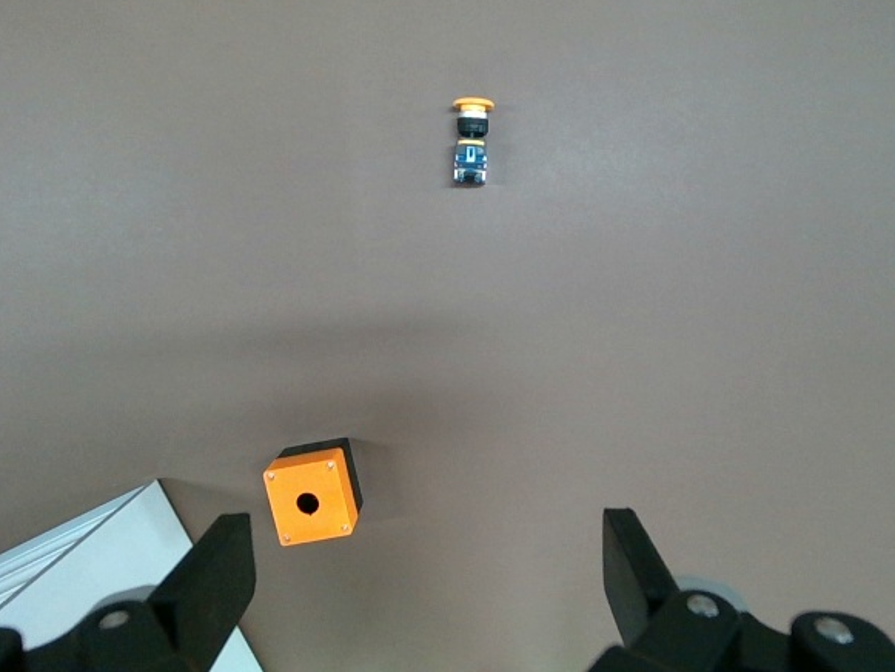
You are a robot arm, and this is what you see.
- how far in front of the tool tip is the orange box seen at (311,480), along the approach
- 38.5cm forward.
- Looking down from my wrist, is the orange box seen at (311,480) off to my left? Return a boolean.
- true
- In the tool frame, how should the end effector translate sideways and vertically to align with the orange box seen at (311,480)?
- 13.2cm left and 15.2cm down.
